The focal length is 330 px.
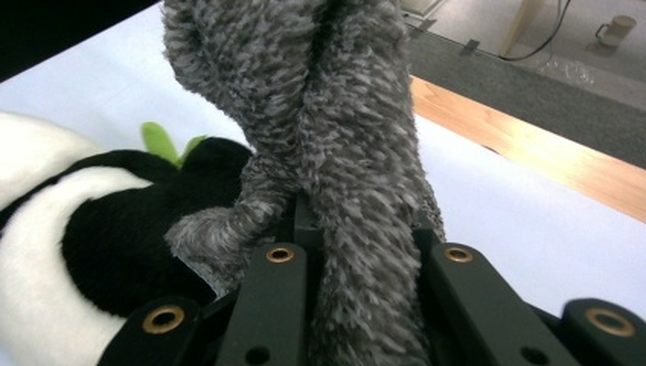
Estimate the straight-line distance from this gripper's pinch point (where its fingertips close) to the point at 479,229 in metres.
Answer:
0.212

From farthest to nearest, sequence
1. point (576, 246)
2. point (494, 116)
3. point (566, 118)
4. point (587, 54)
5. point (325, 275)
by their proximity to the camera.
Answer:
point (587, 54) > point (566, 118) > point (494, 116) > point (576, 246) > point (325, 275)

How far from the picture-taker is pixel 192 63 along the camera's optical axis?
9.2 cm

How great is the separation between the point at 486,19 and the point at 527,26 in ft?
0.605

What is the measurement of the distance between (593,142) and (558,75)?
364mm

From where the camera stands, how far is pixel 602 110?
1213 millimetres

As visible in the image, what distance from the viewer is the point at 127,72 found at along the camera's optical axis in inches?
17.19

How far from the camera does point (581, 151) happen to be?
13.57 inches

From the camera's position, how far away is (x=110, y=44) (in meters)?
0.477

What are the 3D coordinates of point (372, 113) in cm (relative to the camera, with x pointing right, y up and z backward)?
(1.2, 1.6, -7.8)

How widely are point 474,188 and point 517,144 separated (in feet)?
0.326

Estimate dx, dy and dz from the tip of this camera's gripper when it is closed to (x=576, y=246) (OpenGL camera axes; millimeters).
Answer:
(198, -45, -154)

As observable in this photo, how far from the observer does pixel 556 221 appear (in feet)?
0.918

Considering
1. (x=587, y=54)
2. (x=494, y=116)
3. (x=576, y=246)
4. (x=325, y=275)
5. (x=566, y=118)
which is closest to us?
(x=325, y=275)

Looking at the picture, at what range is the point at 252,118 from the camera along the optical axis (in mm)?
91

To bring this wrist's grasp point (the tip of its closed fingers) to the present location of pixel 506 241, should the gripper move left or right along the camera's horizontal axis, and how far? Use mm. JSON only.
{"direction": "right", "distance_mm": 144}

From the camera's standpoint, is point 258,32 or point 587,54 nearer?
point 258,32

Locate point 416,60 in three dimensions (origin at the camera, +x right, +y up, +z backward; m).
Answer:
(0.409, 0.530, -1.432)

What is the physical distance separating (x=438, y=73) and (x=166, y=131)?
1266 millimetres

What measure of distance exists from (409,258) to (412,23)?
176.4cm

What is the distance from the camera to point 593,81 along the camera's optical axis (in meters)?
1.301

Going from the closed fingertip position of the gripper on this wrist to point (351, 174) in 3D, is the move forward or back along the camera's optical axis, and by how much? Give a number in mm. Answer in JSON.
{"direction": "back", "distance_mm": 35}

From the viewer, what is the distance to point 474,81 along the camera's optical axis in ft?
4.387

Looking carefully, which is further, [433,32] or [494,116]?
[433,32]

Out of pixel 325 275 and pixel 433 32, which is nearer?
pixel 325 275

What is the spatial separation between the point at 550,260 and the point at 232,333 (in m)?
0.291

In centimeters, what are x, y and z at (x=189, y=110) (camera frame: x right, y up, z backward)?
(-15.5, 8.4, -38.7)
